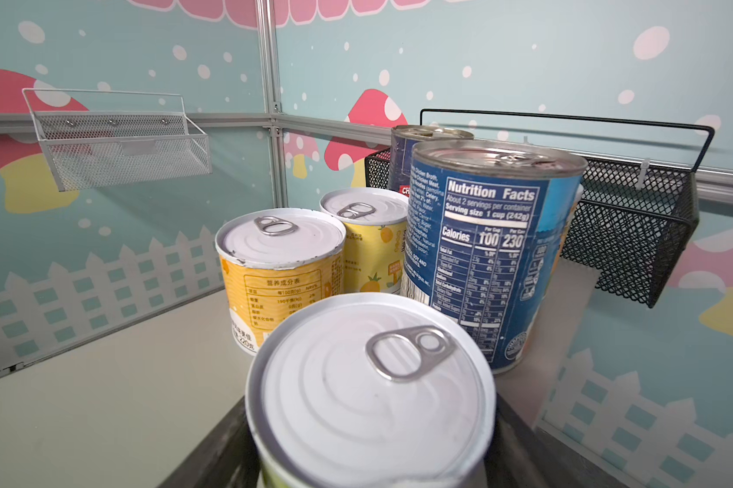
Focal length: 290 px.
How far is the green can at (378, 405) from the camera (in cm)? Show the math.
True size: about 6.8 cm
Endpoints: (246, 405), (496, 405)
Size in the image = 496 - 246 = 250 px
Depth = focal length * true size / size in the image = 290 * 6.8 / 250 = 7.9 cm
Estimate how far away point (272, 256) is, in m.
0.156
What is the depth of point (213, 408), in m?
0.144
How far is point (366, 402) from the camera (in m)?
0.081
